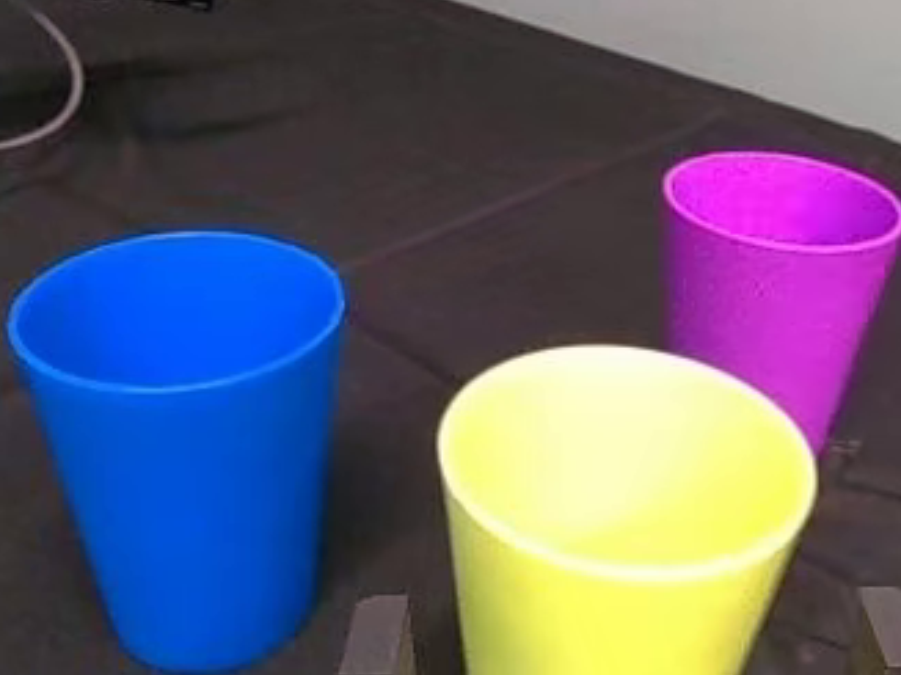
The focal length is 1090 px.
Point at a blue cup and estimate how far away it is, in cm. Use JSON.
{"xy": [183, 444], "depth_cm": 19.7}
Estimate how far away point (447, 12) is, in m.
0.732
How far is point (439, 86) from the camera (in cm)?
59.8
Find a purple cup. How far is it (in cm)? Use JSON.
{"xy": [781, 296], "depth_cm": 26.5}
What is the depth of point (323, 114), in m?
0.543
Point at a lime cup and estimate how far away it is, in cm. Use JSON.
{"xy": [626, 582], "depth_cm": 15.5}
